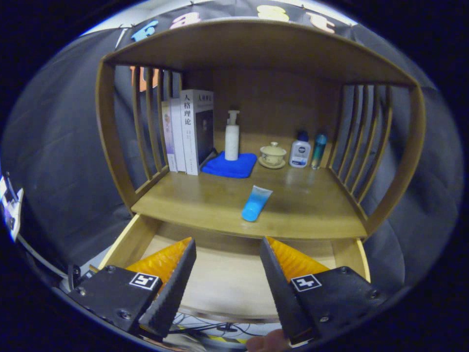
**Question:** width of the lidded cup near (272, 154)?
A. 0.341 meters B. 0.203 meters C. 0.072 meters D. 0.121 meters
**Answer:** C

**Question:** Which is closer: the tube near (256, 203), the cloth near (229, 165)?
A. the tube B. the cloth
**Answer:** A

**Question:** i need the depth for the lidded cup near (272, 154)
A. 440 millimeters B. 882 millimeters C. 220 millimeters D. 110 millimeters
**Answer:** A

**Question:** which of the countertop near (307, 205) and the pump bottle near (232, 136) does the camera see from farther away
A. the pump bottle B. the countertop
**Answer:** A

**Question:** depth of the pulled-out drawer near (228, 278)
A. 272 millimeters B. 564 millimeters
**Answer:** A

